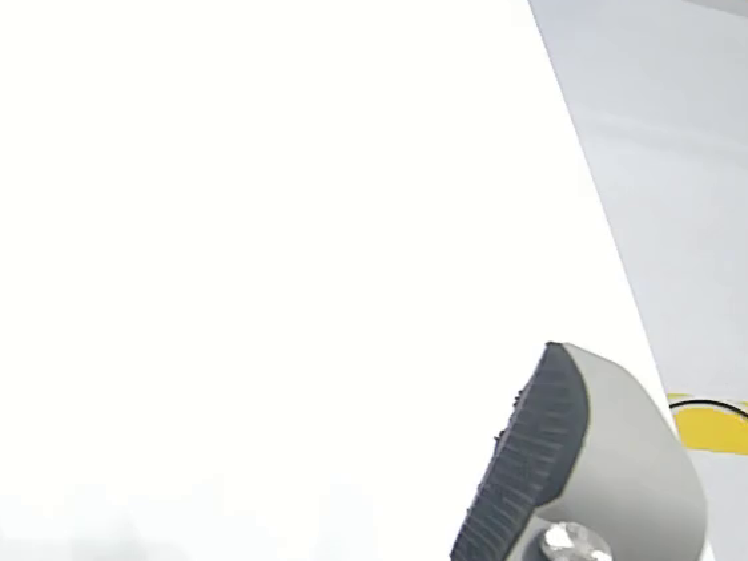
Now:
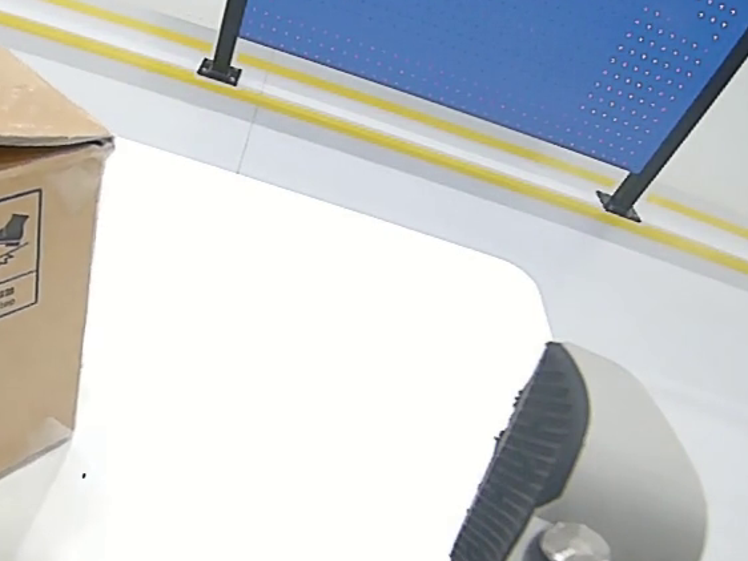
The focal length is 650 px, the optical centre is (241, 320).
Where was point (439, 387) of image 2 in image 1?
[388, 109]
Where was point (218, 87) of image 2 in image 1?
out of view
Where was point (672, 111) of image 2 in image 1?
out of view
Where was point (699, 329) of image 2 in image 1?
[712, 70]
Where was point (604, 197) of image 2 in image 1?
out of view
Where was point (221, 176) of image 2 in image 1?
out of view
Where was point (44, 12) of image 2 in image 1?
out of view
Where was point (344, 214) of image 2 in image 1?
out of view
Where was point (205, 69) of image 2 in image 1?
out of view
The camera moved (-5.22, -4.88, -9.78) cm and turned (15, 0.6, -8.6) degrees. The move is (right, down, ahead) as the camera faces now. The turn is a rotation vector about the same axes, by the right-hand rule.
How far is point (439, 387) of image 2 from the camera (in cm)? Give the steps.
Same point in image 1: (388, 109)
Lens distortion: small
Corrected for the turn = (388, 109) rotated by (-15, -0.6, 8.6) degrees = (391, 308)
Shift in y = 308 - 387 = -79 px
Pixels from centre = 308 - 320 = -12 px
Depth = (focal length * move down - pixels from centre * move ahead) / shift = (650 * (-4.88) - (-12) * (-9.78)) / (-79) = (-3172 - 117.36) / (-79) = -3289.36 / (-79) = 41.6 cm
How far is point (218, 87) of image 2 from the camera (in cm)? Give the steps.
Same point in image 1: out of view, so can't triangulate
Estimated depth ≈ 207.4 cm
